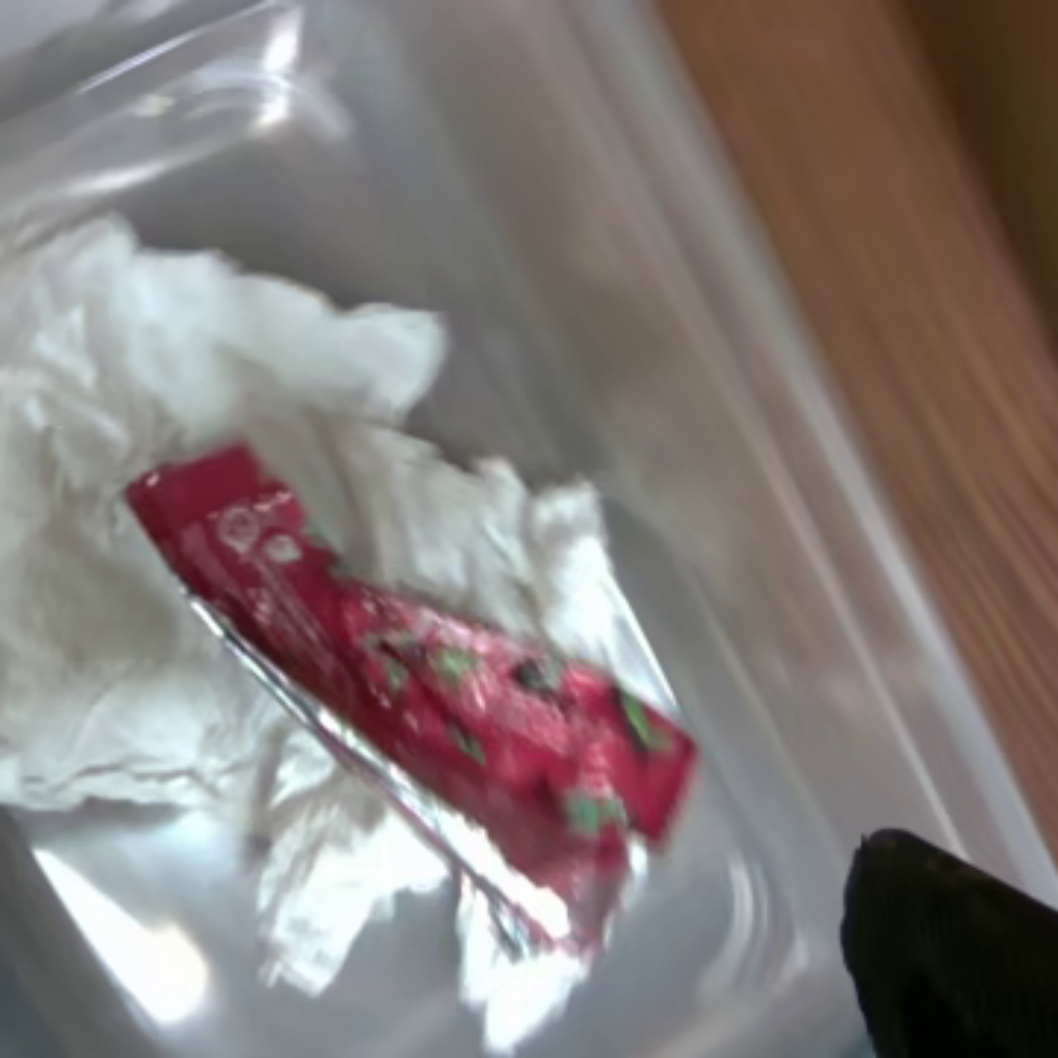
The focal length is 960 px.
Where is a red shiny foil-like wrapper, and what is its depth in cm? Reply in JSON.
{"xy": [492, 718], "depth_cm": 20.9}
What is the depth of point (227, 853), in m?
0.242
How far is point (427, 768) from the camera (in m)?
0.202
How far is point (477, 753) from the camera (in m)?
0.206
